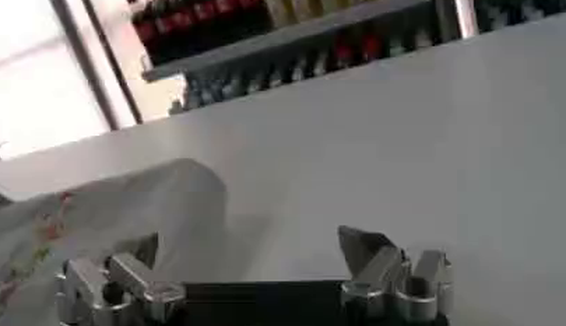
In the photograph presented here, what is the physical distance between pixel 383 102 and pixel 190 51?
3.511 ft

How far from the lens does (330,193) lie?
335 millimetres

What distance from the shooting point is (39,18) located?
2.158 metres

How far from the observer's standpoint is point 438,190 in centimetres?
30.0

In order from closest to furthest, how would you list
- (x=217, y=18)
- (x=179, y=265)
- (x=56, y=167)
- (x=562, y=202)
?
(x=562, y=202), (x=179, y=265), (x=56, y=167), (x=217, y=18)

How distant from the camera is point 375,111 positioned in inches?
17.15

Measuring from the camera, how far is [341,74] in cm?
55.9

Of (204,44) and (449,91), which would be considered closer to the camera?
(449,91)

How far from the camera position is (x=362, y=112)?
0.442m

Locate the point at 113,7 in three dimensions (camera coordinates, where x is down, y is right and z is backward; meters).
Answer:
(-0.715, -0.781, -2.044)

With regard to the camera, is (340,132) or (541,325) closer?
(541,325)

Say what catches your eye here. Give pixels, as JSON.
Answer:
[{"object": "shirt", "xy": [39, 256]}]

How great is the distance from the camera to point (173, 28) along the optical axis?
54.16 inches

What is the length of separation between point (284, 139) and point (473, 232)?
22.2 cm

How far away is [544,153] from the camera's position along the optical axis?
30.1cm

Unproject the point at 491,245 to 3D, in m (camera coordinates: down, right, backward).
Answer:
(0.041, 0.104, -0.245)

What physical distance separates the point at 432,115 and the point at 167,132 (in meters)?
0.334

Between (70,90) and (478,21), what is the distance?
1.979 meters
